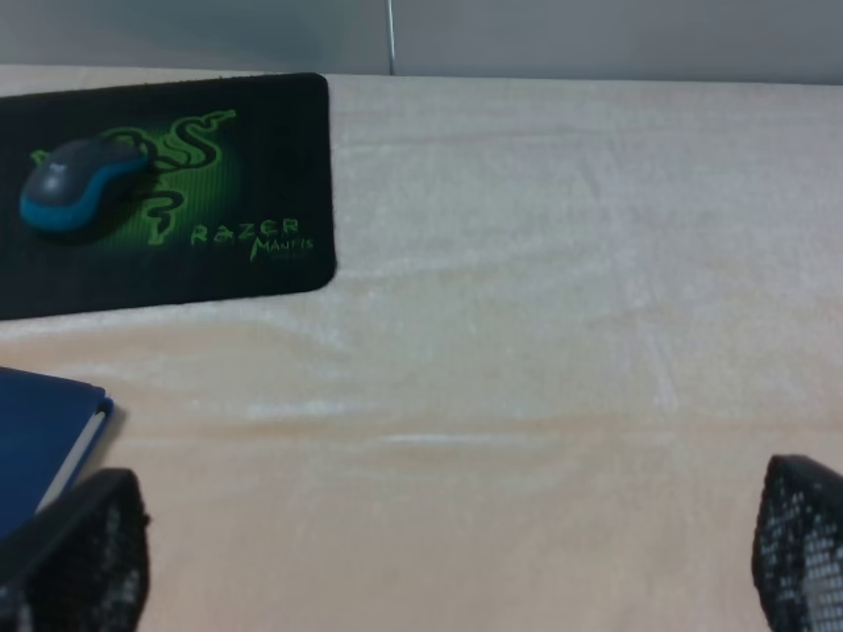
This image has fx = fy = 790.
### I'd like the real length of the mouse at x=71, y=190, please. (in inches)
3.2 in.

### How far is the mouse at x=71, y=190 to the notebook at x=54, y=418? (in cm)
15.4 cm.

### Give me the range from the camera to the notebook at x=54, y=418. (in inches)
16.4 in.

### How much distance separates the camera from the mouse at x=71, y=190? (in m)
0.495 m.

